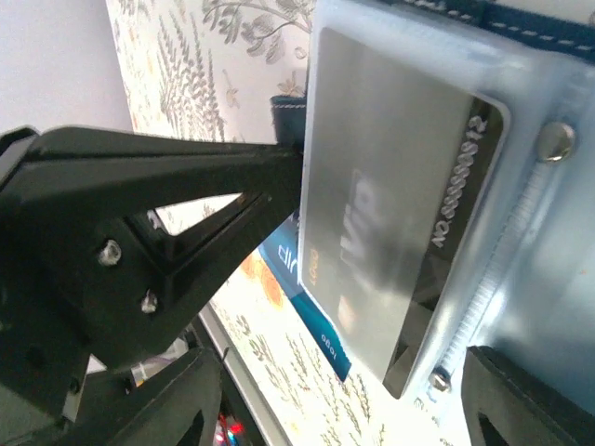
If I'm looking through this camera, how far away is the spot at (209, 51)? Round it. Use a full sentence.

Relative to the camera, the spot at (209, 51) sits at a depth of 21 cm.

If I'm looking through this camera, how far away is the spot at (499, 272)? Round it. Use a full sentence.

Relative to the camera, the spot at (499, 272) sits at a depth of 7 cm.

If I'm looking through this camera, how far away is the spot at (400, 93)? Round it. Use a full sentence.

Relative to the camera, the spot at (400, 93) sits at a depth of 8 cm.

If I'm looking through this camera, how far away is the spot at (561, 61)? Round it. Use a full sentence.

Relative to the camera, the spot at (561, 61) sits at a depth of 5 cm.

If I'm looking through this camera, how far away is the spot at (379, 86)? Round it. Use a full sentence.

Relative to the camera, the spot at (379, 86) sits at a depth of 8 cm.

